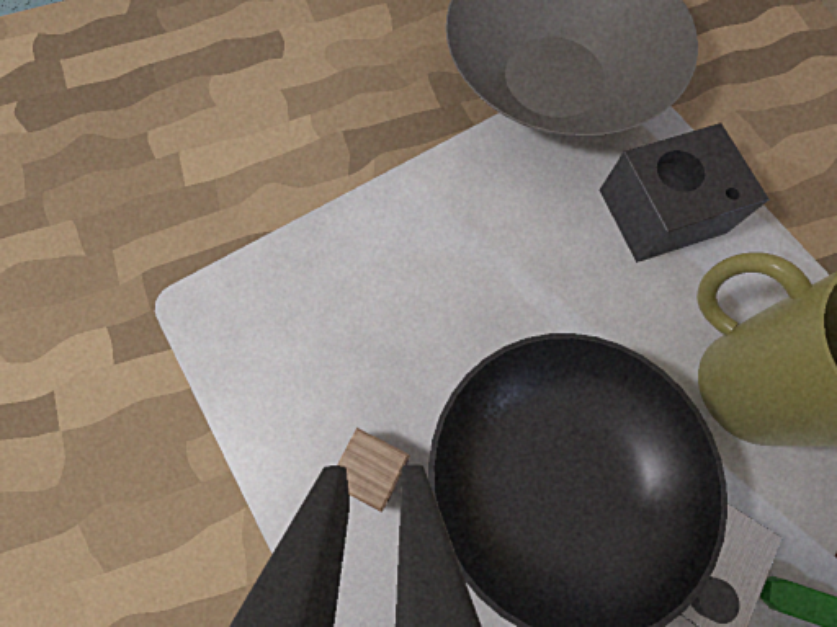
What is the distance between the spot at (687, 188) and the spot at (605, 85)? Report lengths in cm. 11.0
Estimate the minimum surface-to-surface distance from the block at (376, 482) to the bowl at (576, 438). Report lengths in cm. 1.2
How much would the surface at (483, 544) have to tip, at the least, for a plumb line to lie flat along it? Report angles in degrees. 49
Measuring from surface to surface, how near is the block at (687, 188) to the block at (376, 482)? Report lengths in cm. 18.9
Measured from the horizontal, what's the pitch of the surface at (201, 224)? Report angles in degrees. 0
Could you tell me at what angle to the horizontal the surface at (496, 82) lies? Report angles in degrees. 36
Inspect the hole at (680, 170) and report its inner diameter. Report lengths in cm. 2.8
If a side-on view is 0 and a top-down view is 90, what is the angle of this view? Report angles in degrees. 72
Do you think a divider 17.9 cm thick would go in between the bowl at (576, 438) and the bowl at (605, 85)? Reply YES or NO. NO
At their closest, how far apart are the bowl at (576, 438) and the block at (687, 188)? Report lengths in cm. 7.2
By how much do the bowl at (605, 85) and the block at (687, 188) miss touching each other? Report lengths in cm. 1.4
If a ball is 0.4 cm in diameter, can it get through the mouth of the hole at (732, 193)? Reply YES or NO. YES
